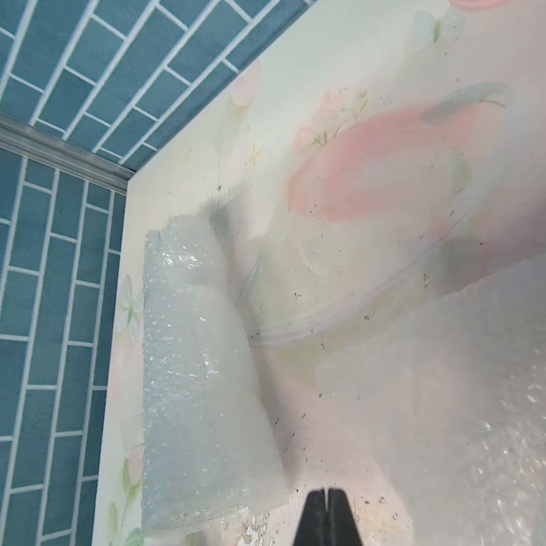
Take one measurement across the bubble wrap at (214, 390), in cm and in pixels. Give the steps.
True span ≈ 22.3 cm
Opposite edges: (214, 234), (214, 517)
Span in the image = 517 − 234 = 283 px
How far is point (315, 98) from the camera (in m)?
0.326
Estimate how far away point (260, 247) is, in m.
0.341
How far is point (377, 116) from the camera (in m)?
0.274
